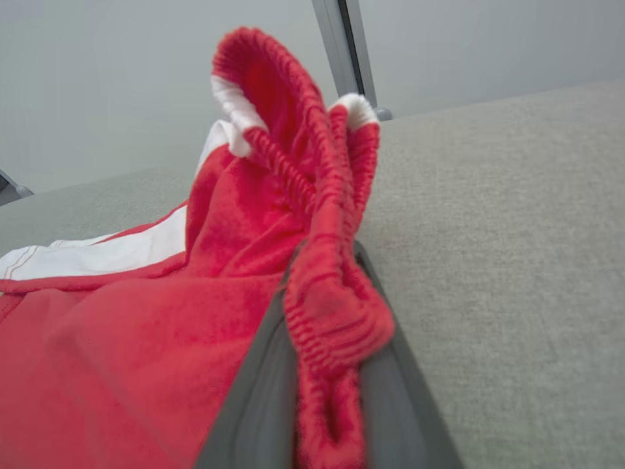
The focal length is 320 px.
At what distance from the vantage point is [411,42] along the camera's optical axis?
0.472 metres

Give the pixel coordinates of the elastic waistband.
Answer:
(335,313)

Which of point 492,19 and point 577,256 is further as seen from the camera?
point 492,19

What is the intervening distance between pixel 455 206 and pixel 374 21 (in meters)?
0.423

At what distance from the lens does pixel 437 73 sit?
496 millimetres

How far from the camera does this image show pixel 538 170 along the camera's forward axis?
17.6cm

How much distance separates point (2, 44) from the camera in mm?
606

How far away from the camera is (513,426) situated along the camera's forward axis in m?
0.100

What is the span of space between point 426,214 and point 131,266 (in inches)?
7.08

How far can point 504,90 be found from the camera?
19.23 inches

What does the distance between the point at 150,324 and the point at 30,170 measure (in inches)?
40.39

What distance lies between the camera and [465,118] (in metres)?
0.247

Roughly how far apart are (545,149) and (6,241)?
0.511 metres

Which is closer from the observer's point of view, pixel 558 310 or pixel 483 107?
pixel 558 310

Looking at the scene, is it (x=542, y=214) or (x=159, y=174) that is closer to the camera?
(x=542, y=214)

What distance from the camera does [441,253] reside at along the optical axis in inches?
6.09

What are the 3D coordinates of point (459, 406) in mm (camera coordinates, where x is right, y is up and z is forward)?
(52, -61, 109)

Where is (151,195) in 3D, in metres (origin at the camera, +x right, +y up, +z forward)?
(-0.153, 0.037, 0.311)
